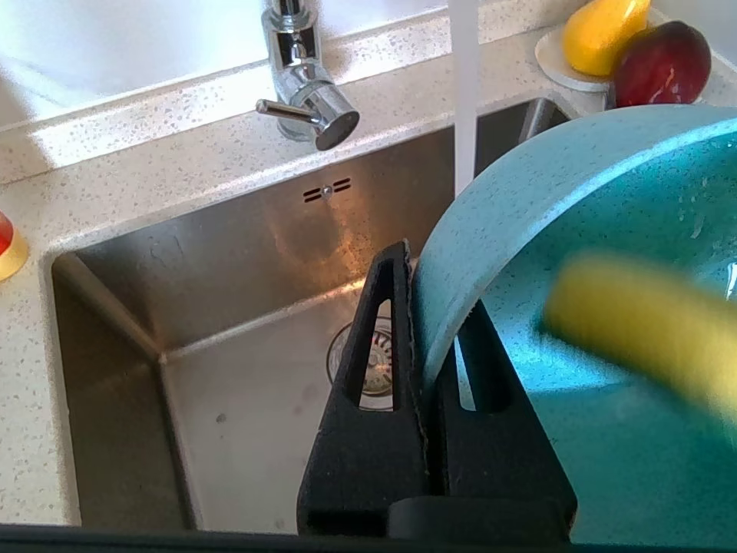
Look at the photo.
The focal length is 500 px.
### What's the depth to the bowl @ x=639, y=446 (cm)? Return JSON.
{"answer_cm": 14.5}

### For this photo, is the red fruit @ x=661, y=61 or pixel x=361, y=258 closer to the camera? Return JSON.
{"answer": "red fruit @ x=661, y=61"}

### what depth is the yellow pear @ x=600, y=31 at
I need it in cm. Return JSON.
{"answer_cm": 45.7}

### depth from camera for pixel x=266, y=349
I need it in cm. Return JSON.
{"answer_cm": 58.5}

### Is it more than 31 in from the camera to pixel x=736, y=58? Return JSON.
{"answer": false}

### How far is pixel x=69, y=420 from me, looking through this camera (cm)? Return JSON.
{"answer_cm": 34.2}

